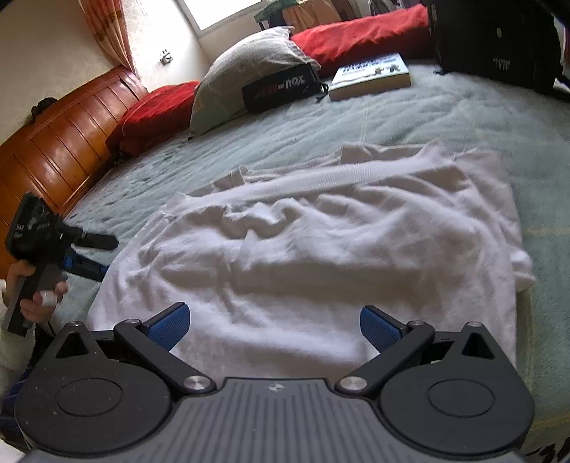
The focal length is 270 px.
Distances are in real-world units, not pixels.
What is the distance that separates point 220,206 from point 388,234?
0.190 metres

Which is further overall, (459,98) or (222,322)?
(459,98)

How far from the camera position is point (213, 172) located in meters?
0.454

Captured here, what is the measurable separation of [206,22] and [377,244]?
2932mm

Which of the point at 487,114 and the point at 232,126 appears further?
the point at 232,126

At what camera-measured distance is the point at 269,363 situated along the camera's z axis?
0.167 m

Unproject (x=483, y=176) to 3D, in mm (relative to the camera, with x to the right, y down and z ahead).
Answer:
(180, -60, 172)

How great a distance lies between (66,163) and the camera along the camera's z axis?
99.6cm

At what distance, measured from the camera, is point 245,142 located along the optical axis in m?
0.513

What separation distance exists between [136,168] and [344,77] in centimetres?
74.1

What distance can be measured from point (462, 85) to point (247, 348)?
0.567 meters

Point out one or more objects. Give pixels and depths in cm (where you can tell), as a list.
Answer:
- grey pillow (249, 71): 64.2 cm
- orange patterned curtain (106, 32)
- paperback book (370, 76): 46.3 cm
- pale green blanket (409, 118): 31.4 cm

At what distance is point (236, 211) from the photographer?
28.5 cm

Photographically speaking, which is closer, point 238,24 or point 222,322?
point 222,322

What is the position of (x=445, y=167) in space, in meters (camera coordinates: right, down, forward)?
(0.145, -0.066, 0.188)

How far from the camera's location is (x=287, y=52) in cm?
62.1

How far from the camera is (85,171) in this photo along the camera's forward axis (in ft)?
3.603

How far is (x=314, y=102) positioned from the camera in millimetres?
533
